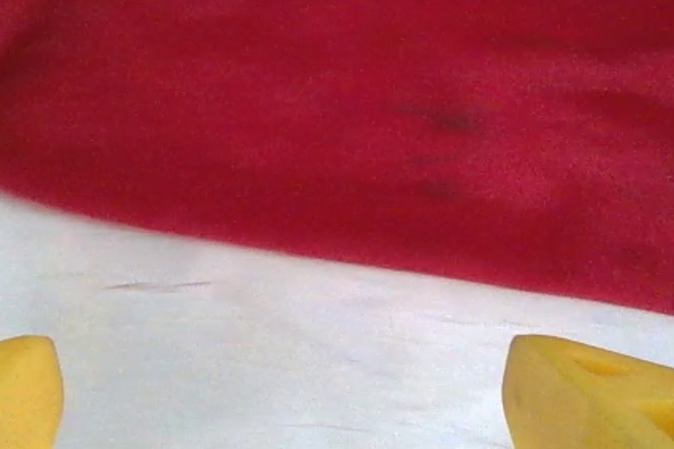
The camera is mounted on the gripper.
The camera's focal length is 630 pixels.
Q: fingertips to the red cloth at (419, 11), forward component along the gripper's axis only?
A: 5.2 inches
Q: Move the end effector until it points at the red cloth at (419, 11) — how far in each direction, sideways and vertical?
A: 1.8 inches right / 0.7 inches up
